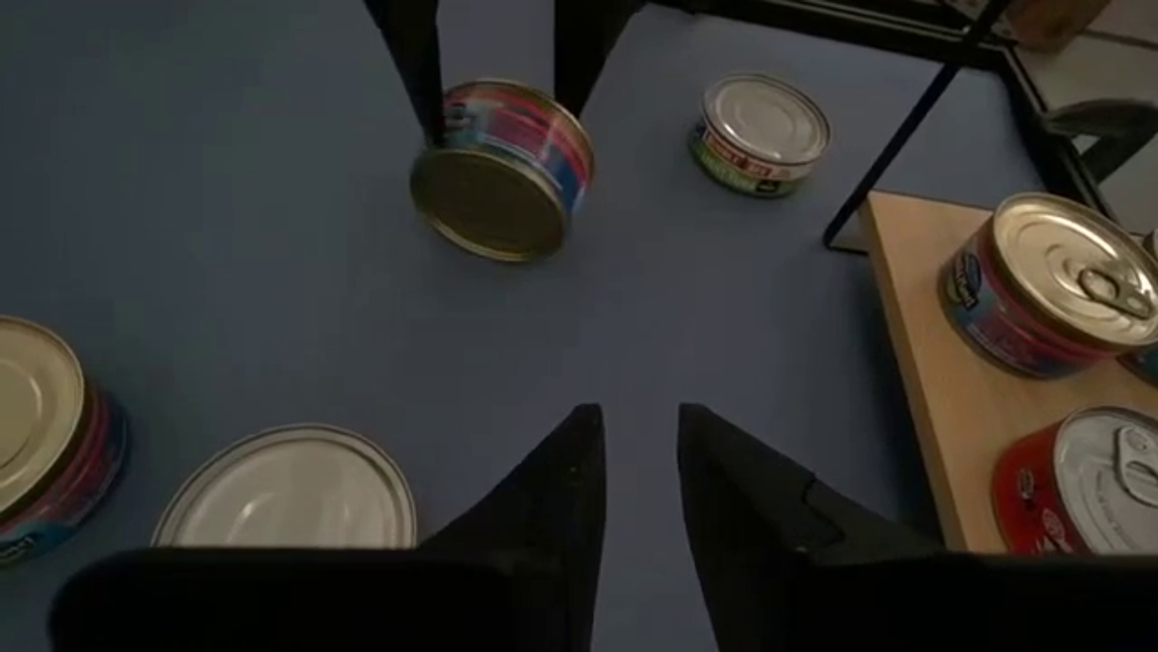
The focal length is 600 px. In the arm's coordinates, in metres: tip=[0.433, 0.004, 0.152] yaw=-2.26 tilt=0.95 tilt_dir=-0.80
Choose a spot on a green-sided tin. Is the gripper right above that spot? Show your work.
Green-sided tin: at (764, 125)
Going straight down, the gripper lands at: (549, 589)
Gap right in the picture ≈ 0.124 m
Gap up in the picture ≈ 0.267 m
Picture right, in the arm's axes = (cos(yaw), sin(yaw)) = (cos(-2.26), sin(-2.26)) = (-0.636, -0.772)
Picture up, in the arm's axes = (-sin(yaw), cos(yaw)) = (0.772, -0.636)
Move = gap right × picture right + gap up × picture up = 0.124 × (-0.636, -0.772) + 0.267 × (0.772, -0.636) = (0.127, -0.266) m
Target = tip + move = (0.433, 0.004) + (0.127, -0.266) = (0.560, -0.262) m
Length of the move = √(0.127² + (-0.266)²) = 0.295 m
Lined up (within 0.02 m)? 0.295 ≥ 0.02, so no
